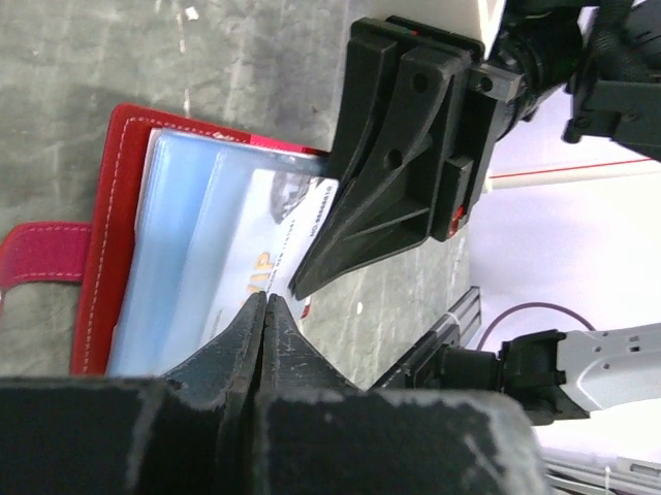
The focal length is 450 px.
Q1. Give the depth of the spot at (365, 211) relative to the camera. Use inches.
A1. It's 8.4 in away.

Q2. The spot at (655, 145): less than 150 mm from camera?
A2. No

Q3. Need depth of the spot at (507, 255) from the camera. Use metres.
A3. Roughly 0.769 m.

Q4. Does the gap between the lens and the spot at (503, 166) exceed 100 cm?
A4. No

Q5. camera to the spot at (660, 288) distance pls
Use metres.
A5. Roughly 0.670 m from the viewpoint.

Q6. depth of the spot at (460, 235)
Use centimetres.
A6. Depth: 68.8 cm.

